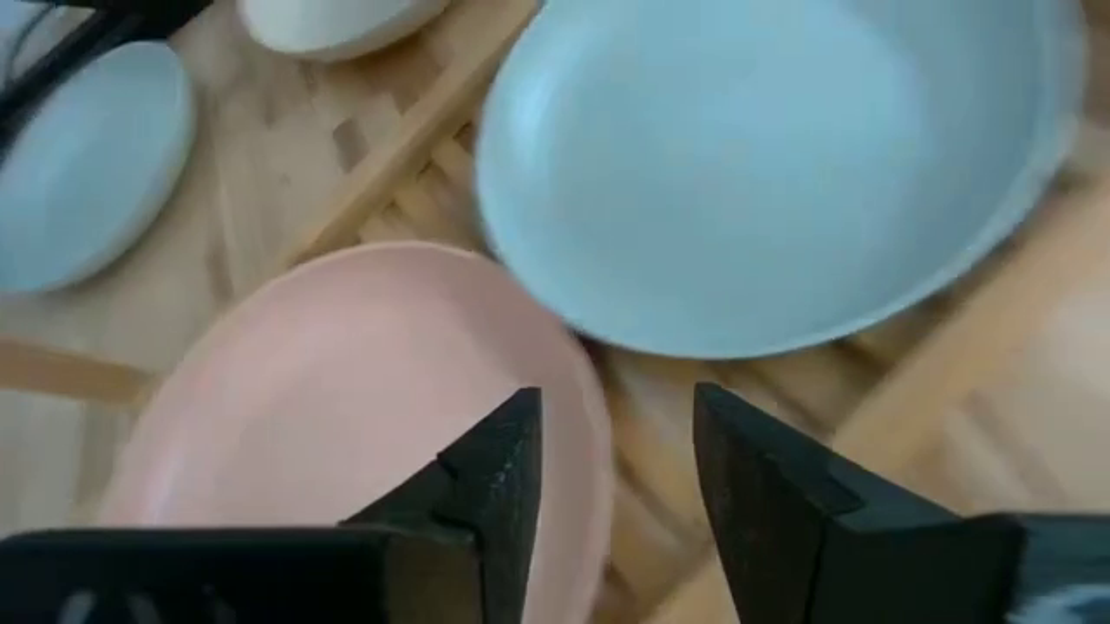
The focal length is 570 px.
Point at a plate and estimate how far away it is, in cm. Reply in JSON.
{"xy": [765, 162], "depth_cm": 20.4}
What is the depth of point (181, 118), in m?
0.36
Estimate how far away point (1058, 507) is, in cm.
14.7
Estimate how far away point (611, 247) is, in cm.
21.2
